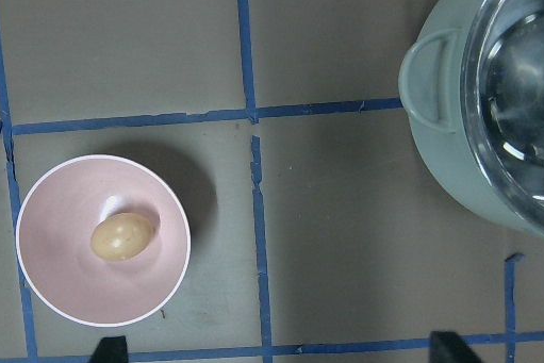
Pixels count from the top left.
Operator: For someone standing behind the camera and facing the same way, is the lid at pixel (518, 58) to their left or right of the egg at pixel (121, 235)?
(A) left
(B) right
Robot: B
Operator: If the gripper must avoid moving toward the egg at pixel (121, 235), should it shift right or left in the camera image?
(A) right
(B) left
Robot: A
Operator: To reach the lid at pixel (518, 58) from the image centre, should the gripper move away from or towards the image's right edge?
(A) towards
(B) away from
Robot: A
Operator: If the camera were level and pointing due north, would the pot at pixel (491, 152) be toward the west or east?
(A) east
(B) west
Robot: A
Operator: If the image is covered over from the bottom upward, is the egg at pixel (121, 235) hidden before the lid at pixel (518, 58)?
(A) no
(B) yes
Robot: B
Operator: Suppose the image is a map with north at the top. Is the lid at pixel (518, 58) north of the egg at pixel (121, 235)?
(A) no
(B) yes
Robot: B
